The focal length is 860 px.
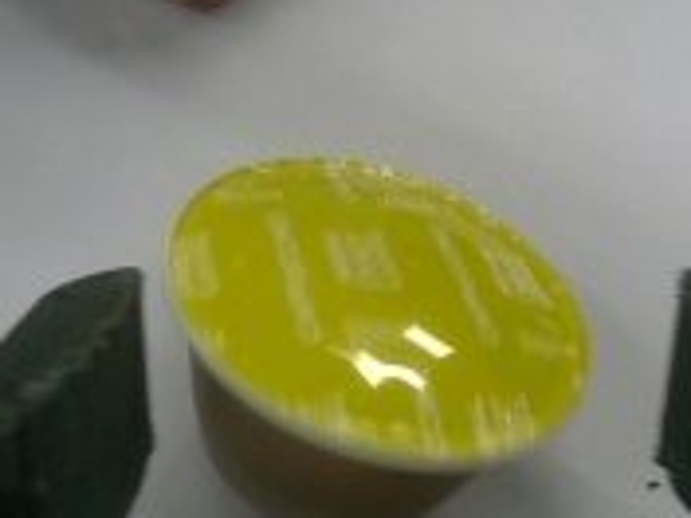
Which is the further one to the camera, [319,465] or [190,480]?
[190,480]

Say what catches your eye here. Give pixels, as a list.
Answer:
- coffee capsule (382,311)

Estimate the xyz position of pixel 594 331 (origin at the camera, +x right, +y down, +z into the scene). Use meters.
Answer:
(0.042, 0.012, 0.145)

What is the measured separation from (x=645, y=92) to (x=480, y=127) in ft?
0.119

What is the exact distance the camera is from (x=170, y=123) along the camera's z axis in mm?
166

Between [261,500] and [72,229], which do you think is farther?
[72,229]

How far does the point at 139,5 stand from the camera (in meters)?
0.182

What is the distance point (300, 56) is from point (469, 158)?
0.137 ft

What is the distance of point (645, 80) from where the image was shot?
177 millimetres

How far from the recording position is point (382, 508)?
0.110m

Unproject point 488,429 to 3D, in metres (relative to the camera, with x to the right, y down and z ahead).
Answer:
(0.014, 0.017, 0.084)

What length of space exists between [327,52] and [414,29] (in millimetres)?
20

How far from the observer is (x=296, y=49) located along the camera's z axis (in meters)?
0.177

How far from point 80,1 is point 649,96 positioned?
4.76 inches

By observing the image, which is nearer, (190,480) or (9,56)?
(190,480)

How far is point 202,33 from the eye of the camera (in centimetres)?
17.8

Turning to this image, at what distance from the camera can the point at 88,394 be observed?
75mm

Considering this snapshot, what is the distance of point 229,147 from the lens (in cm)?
16.3
